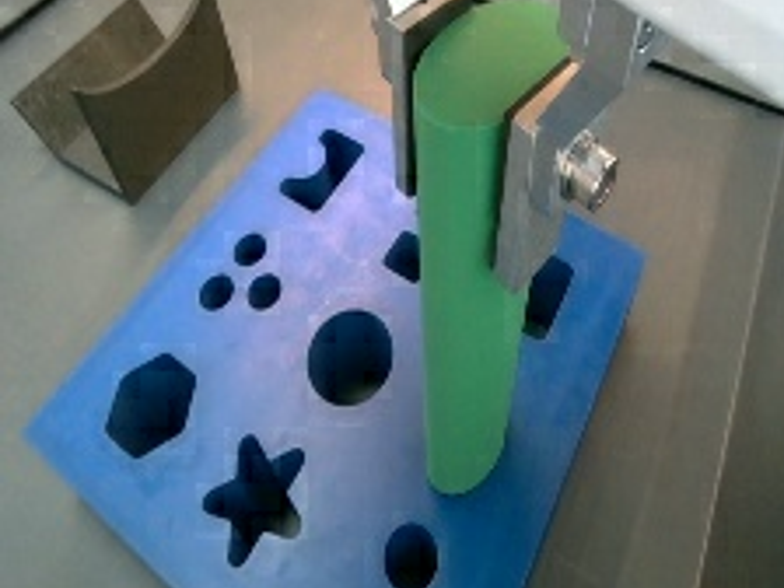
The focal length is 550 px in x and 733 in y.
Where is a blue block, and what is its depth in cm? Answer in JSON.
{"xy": [309, 530], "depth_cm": 23.5}
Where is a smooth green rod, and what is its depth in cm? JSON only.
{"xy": [467, 82], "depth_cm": 12.6}
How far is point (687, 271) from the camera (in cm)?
35.5
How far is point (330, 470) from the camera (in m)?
0.25
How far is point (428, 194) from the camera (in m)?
0.14
